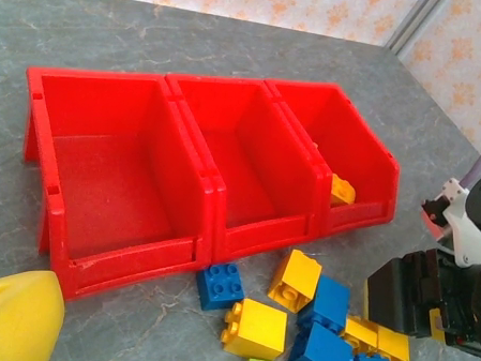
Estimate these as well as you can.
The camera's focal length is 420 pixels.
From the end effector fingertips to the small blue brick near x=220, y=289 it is 10.6 in.
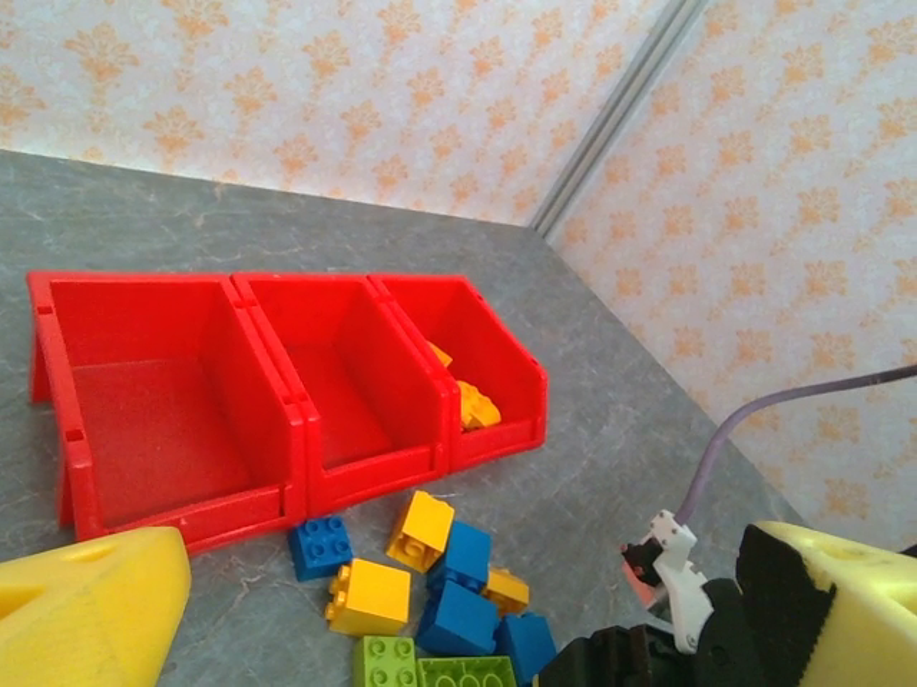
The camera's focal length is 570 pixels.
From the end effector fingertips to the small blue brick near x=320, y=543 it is 11.3 in.
